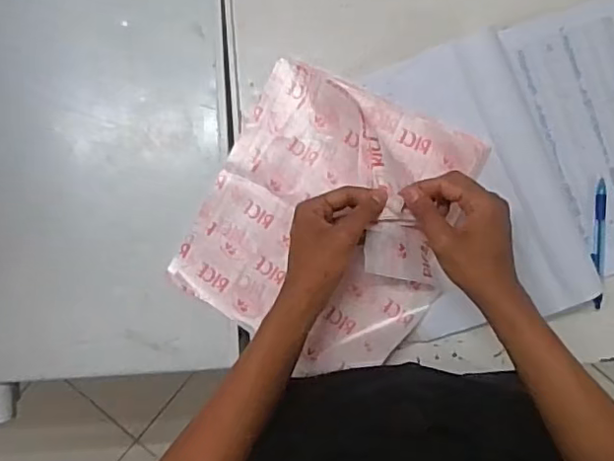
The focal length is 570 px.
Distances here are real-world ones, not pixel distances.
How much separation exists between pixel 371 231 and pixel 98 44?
1.209ft

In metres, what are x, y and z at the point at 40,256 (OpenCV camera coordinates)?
(-0.296, 0.029, 0.649)

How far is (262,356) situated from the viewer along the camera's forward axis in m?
0.493

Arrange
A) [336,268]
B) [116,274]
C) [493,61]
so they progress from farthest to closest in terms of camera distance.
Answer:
[116,274] → [493,61] → [336,268]

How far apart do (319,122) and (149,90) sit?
193 millimetres

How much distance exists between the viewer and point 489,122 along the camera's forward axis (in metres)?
0.587

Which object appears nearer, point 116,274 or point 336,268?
point 336,268

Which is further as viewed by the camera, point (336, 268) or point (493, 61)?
point (493, 61)

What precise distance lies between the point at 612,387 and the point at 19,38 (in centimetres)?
148.6

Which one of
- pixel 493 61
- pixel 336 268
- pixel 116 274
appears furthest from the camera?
pixel 116 274

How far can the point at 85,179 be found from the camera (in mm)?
641

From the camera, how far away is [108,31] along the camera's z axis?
2.099ft

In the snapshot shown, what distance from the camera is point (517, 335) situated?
18.85 inches

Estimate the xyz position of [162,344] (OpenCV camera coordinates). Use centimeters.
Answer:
(-16.1, 12.6, 64.4)

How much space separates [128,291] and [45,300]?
0.303 feet

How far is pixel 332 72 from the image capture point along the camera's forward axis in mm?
625

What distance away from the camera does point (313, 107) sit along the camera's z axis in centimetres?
62.3

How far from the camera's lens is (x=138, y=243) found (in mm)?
646

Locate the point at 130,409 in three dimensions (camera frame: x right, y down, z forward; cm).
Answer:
(-48.4, 49.1, 159.6)

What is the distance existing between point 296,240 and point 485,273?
177 millimetres

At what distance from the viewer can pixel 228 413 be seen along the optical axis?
464mm

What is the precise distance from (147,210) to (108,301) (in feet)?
0.363
